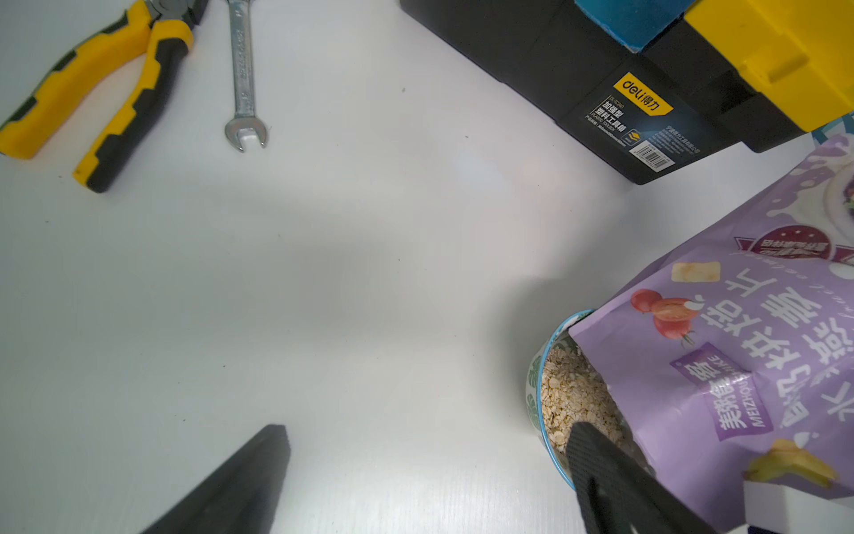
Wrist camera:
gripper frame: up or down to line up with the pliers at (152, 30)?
Up.
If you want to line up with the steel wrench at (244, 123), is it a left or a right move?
Left.
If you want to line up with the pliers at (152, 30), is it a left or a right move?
Left.
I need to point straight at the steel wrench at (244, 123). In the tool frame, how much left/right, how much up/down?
Left: 13 cm, up: 8 cm.
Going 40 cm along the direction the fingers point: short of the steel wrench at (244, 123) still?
No.
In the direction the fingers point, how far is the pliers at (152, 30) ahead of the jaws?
18 cm.
